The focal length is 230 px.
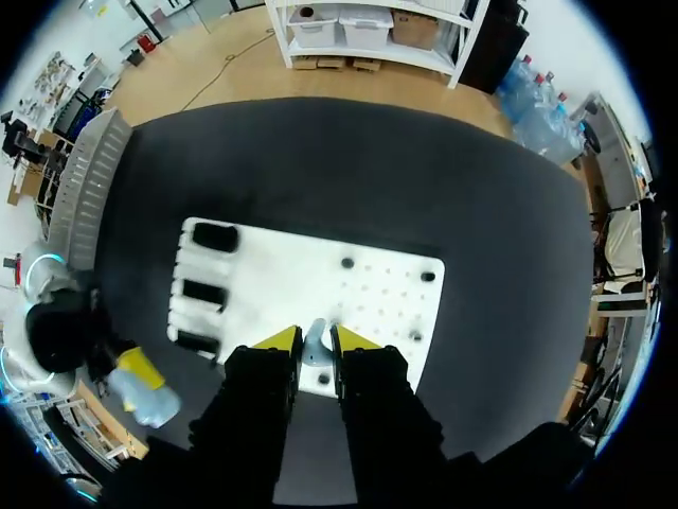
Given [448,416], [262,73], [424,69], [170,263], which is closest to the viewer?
[448,416]

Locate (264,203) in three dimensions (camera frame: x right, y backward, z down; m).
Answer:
(-0.067, -0.236, -0.049)

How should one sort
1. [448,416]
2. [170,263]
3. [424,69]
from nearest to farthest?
1. [448,416]
2. [170,263]
3. [424,69]

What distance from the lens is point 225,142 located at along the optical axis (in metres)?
0.255

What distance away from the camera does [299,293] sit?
21.3 cm

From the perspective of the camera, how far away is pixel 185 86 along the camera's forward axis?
4.315 feet

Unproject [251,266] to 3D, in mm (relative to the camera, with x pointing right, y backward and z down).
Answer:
(-75, -221, 20)

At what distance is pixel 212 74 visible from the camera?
50.88 inches

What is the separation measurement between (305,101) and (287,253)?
206mm

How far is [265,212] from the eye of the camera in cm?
23.4

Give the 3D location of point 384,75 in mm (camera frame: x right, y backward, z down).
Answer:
(383, -1112, -1123)

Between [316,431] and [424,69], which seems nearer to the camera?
[316,431]

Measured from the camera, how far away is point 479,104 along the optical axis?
101.7 centimetres

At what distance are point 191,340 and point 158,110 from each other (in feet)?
7.267

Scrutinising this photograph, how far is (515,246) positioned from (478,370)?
15.4 cm

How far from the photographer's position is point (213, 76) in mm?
1284

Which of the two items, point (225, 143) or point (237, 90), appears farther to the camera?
point (237, 90)

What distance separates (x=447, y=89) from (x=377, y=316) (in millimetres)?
1606

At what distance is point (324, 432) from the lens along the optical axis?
7.62 inches

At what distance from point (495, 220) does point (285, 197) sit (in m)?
0.244

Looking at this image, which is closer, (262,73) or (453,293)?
(453,293)

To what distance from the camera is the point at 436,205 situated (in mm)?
216

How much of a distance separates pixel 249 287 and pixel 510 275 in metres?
0.295
